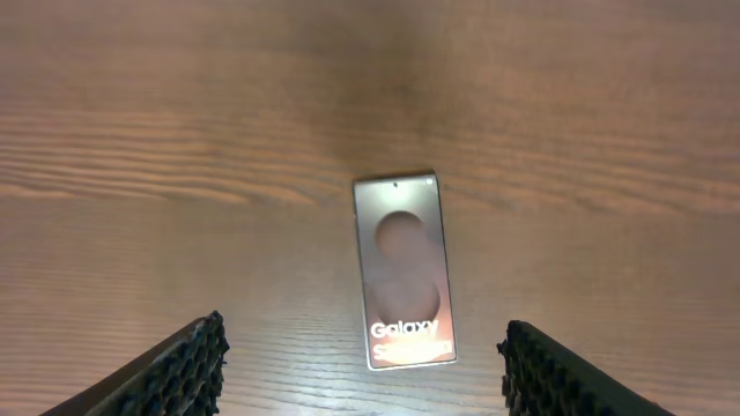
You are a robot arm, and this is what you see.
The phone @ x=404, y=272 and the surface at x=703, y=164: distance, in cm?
30.7 cm
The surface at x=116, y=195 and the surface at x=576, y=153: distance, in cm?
42.5 cm
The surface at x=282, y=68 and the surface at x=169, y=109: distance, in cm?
11.0 cm
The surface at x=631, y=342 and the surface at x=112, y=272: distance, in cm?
47.0 cm
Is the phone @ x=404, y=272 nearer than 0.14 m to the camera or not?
no
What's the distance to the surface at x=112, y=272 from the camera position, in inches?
13.0 in
